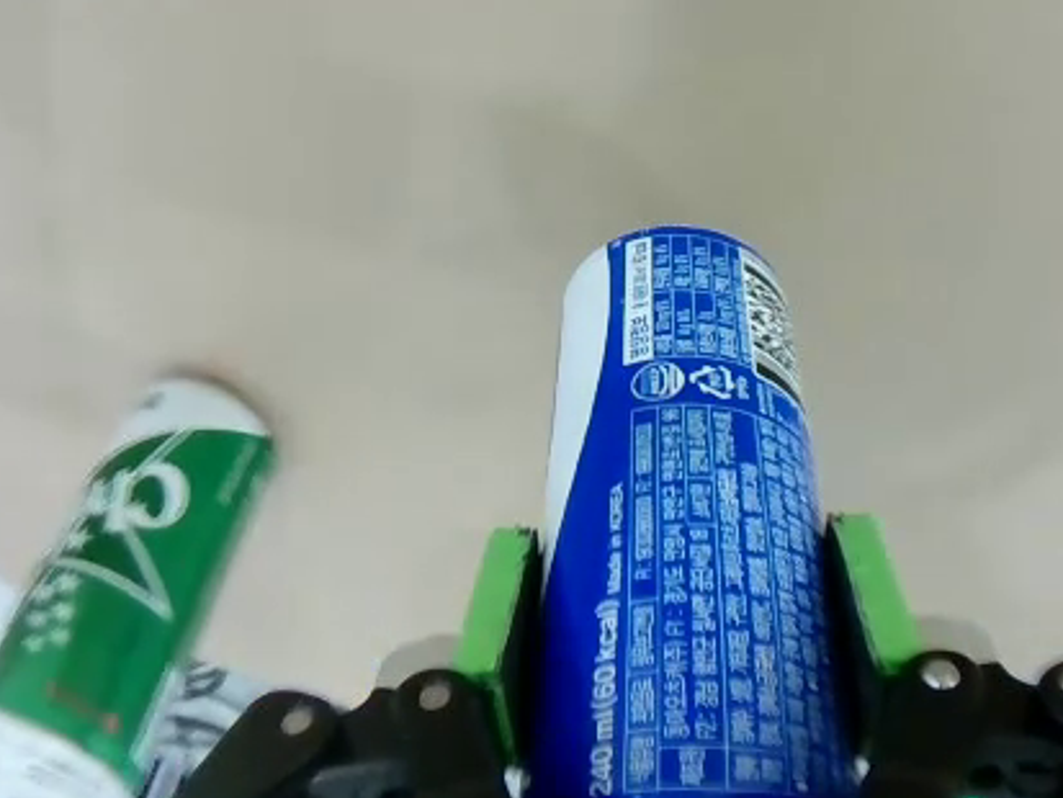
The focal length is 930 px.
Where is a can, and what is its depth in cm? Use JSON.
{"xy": [688, 747], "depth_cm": 10.3}
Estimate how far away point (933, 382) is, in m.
0.259
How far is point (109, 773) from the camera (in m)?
0.183
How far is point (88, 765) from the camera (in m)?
0.180
